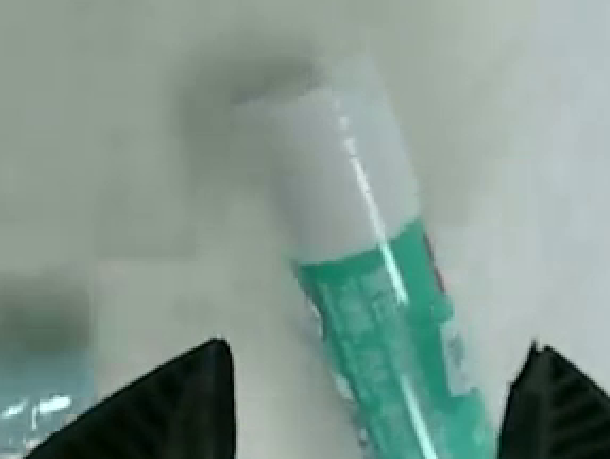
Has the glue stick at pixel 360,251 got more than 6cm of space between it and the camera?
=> Yes.
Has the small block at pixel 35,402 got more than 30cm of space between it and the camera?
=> No.
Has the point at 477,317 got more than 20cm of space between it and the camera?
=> No.
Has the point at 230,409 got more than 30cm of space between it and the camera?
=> No.
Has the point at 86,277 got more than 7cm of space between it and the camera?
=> Yes.
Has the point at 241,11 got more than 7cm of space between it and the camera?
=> Yes.
